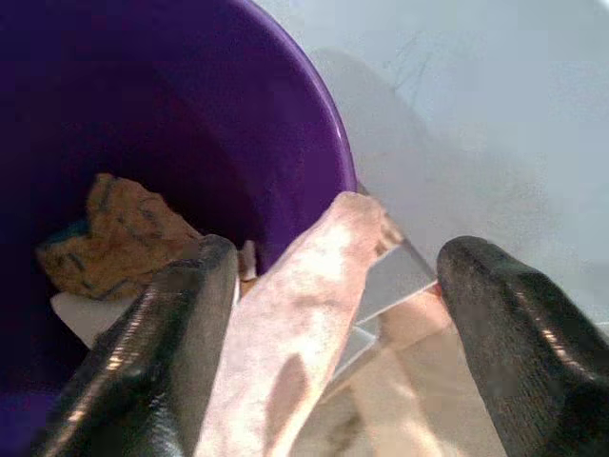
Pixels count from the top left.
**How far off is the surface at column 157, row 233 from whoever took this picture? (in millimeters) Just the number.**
361

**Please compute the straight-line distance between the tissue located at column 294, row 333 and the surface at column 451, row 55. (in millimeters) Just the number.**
168

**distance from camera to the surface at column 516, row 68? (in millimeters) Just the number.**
185

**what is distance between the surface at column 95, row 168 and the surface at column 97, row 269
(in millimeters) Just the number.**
97

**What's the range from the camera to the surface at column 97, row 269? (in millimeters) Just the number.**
364

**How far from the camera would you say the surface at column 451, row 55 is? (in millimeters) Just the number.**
206

